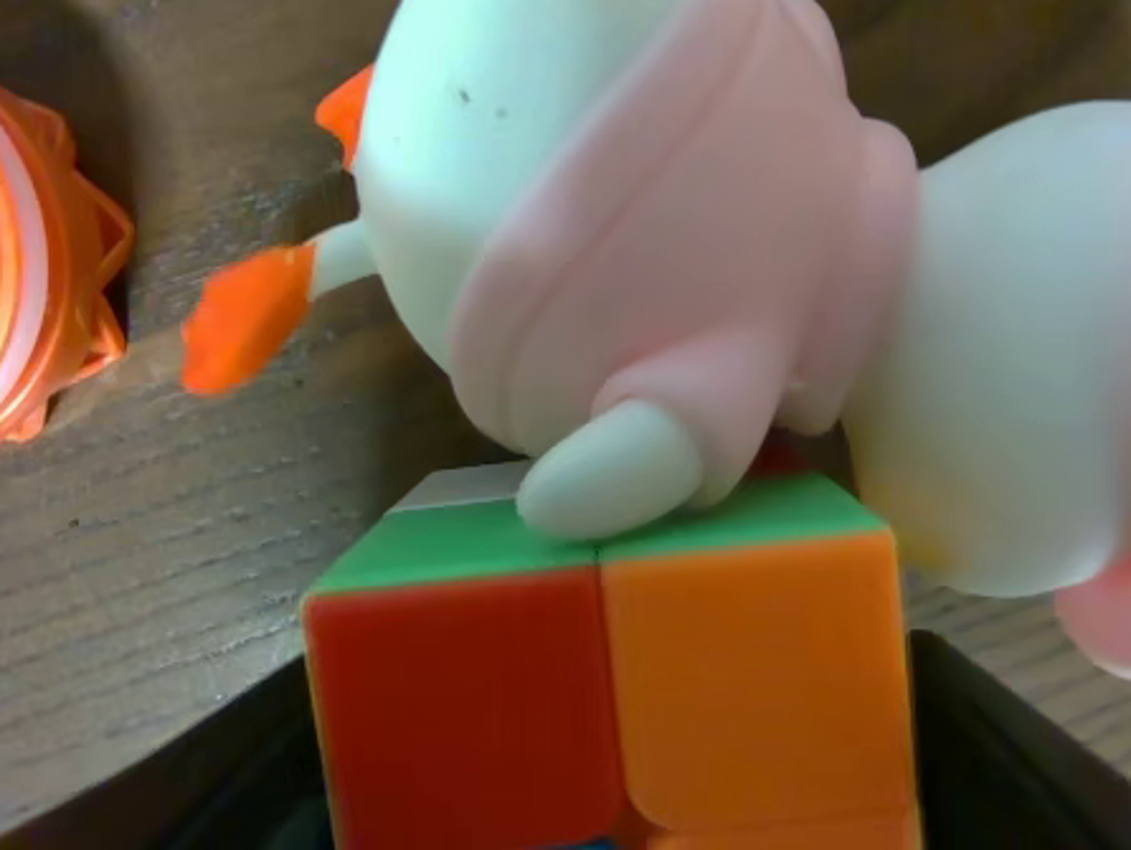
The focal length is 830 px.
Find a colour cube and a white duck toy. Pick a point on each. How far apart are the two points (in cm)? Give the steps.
Colour cube: pixel (637, 693), depth ≈ 6.5 cm
White duck toy: pixel (1122, 346), depth ≈ 7.0 cm
Gap in the image plane ≈ 5.0 cm
Depth gap = 7.0 − 6.5 = 0.5 cm
Distance = √(gap in the image plane² + depth gap²) = √(5.0² + 0.5²) = 5.0 cm
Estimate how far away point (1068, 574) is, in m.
0.080
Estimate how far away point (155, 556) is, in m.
0.116
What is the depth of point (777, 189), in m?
0.072
